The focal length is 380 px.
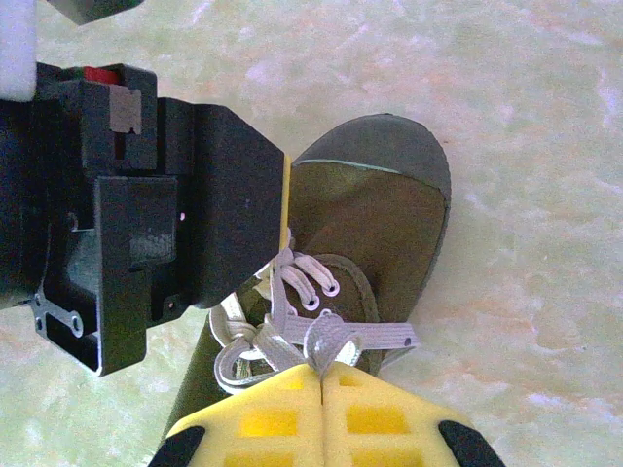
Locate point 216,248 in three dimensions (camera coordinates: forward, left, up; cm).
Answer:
(11.0, 2.8, -0.4)

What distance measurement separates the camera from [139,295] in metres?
0.083

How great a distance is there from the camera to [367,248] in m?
0.179

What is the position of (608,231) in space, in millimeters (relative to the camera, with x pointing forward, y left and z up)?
(199, -156, 2)

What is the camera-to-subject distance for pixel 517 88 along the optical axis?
23.7 cm

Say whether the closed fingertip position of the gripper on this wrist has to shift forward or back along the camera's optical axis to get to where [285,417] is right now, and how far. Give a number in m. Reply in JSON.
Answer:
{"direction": "back", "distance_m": 0.022}

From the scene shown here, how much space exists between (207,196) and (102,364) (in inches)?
1.92

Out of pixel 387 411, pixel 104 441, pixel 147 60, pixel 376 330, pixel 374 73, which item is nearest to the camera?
pixel 387 411

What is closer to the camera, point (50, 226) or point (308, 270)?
point (50, 226)

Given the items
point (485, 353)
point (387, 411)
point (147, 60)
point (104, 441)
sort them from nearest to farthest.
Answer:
1. point (387, 411)
2. point (485, 353)
3. point (104, 441)
4. point (147, 60)

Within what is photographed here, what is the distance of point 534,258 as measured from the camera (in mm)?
203

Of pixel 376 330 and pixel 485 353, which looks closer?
pixel 376 330

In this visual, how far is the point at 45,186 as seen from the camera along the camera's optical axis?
84mm

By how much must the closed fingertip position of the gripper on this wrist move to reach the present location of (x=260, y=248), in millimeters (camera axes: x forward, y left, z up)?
(34, 20, 32)

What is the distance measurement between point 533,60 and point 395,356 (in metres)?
0.206

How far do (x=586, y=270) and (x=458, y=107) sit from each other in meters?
0.121

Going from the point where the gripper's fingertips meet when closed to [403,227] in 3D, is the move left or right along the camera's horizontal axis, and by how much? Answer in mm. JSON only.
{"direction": "right", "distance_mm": 41}

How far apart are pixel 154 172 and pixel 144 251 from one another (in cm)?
2.1

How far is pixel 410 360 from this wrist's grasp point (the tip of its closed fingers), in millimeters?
123

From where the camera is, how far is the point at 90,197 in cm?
7.7

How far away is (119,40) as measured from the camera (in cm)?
34.0

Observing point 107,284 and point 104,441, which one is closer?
point 107,284

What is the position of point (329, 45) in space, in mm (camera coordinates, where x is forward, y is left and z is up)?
(282, -11, 141)

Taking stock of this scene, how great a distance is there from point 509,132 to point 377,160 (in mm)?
93

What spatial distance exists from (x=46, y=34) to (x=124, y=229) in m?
0.414

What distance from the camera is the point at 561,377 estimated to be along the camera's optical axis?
18.3 centimetres

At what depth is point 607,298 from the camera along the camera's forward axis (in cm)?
18.9
